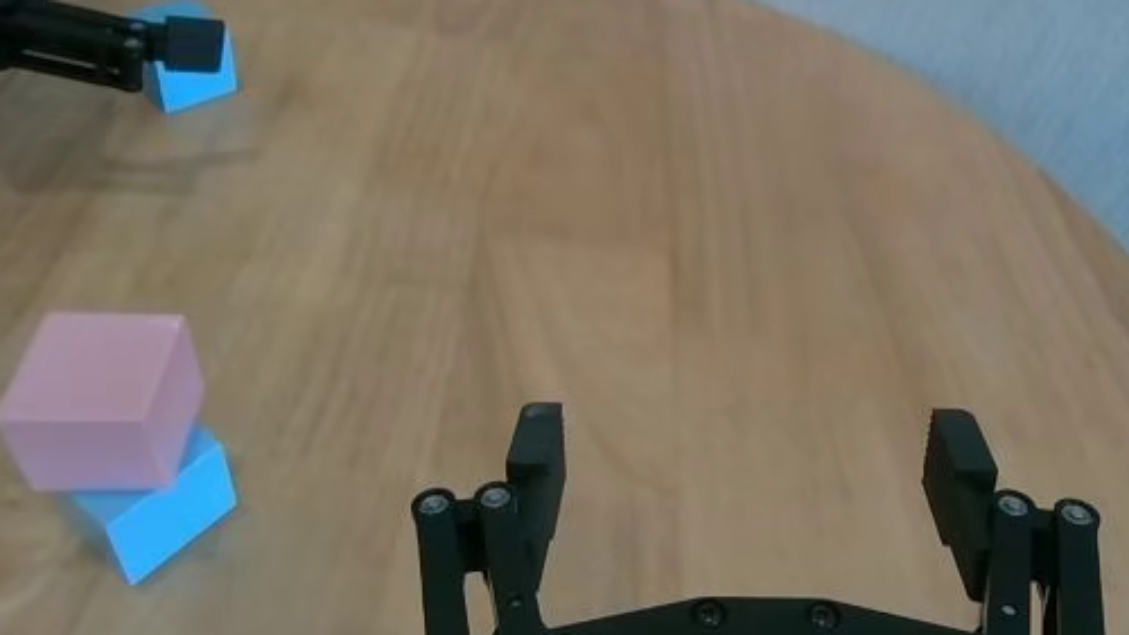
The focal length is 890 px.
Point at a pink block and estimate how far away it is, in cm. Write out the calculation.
Location: (100, 407)
Edges: (98, 312), (98, 489)
Apparent span = 489 − 312 = 177 px
Physical span ≈ 4.1 cm
Depth = focal length × physical span ÷ apparent span = 890 × 4.1 ÷ 177 = 20.6 cm
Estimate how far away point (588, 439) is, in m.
0.284
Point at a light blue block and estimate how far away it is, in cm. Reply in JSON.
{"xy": [145, 527], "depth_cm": 21.6}
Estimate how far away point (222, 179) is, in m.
0.336
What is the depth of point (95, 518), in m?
0.206
